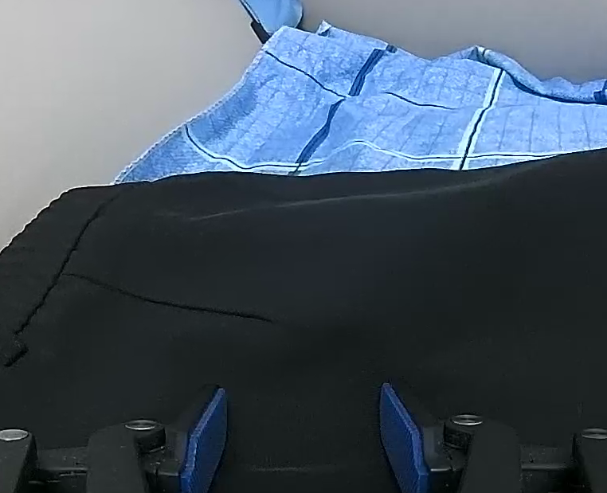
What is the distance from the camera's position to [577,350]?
0.505 feet

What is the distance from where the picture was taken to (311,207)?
8.45 inches

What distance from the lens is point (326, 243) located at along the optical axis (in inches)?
7.76

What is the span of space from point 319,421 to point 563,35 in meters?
0.40

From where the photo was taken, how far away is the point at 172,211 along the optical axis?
0.755ft

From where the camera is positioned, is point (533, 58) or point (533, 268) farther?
point (533, 58)

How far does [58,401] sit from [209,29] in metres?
0.36

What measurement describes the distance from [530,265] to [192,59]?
0.32 meters

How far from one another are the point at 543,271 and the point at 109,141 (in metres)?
0.27

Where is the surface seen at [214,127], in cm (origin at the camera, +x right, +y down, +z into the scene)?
(-6.0, -8.0, 39.4)

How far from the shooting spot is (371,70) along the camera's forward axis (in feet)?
1.50

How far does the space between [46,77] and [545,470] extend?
36.1cm

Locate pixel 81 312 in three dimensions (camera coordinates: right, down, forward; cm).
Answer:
(-7.9, 2.3, 20.0)

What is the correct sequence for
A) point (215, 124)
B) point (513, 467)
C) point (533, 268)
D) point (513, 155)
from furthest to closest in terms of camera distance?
point (215, 124)
point (513, 155)
point (533, 268)
point (513, 467)

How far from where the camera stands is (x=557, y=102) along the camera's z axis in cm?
38.4

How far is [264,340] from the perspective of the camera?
172 mm

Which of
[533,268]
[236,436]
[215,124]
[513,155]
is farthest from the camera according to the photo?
[215,124]

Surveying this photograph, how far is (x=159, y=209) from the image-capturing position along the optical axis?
0.764ft

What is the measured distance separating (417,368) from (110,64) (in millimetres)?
318

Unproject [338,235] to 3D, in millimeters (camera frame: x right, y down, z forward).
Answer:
(12, -4, 198)

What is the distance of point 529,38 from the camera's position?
0.43 m

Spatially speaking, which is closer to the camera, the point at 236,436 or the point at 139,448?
the point at 139,448
